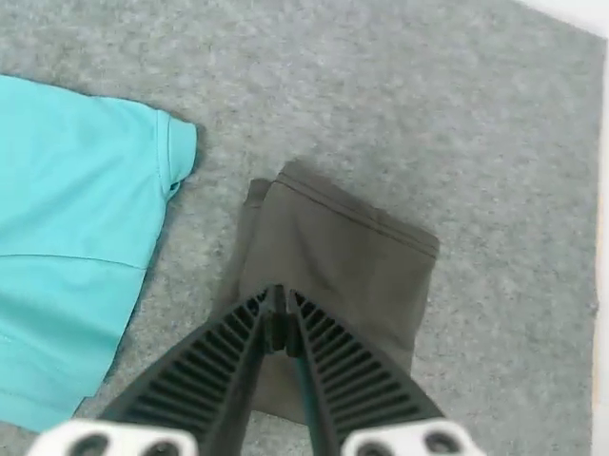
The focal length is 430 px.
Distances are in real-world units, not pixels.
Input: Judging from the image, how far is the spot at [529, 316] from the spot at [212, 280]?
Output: They're about 30.1 cm apart.
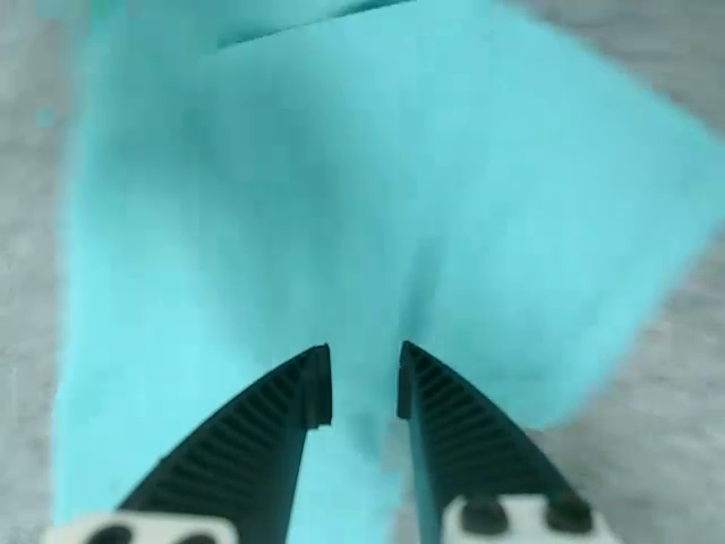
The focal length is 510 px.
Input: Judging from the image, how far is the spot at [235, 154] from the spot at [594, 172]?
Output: They're about 12.2 cm apart.
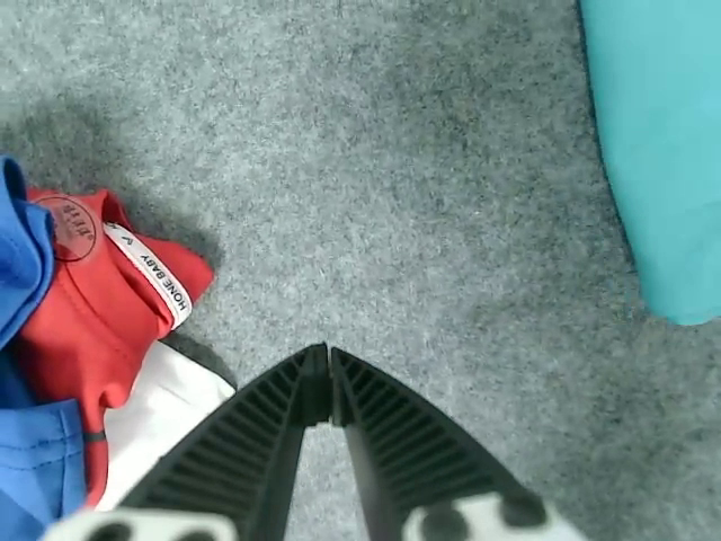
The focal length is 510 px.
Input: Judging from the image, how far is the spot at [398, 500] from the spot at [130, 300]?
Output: They're about 14.5 cm apart.
